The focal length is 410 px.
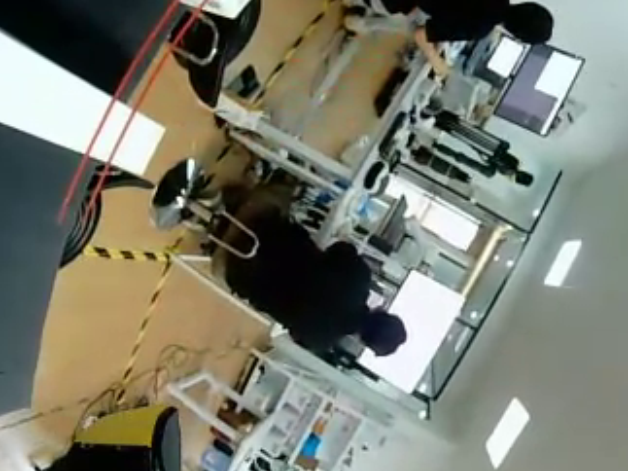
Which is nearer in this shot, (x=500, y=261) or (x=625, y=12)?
(x=625, y=12)

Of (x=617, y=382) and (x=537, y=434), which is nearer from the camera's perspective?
(x=617, y=382)

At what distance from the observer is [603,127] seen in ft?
11.504

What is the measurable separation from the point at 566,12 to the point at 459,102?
5.612 feet

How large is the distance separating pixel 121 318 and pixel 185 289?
556 mm

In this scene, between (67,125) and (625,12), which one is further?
(625,12)

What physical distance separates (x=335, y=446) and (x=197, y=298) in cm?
275.8

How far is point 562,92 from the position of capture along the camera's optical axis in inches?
77.70

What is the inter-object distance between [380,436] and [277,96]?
3.677m

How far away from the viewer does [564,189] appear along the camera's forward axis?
5.108 meters

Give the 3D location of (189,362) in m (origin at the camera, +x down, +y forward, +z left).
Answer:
(0.984, 3.061, 1.027)

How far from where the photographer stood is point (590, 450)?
5.882 ft

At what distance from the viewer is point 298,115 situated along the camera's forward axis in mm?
2637

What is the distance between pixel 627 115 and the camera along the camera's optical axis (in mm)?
3044

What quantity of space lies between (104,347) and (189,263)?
712 millimetres

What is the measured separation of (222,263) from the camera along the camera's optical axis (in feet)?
5.514

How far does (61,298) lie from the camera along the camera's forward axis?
1.537 metres

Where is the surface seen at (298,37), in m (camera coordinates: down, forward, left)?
(-1.082, 2.094, 0.131)

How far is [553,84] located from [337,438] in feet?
13.704

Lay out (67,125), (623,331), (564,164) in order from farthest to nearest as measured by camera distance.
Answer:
(564,164), (623,331), (67,125)

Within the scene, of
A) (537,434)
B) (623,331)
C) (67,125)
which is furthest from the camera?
(537,434)

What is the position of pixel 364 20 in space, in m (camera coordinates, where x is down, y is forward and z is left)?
(-1.222, 2.101, -0.233)

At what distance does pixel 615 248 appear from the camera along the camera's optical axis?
2921mm
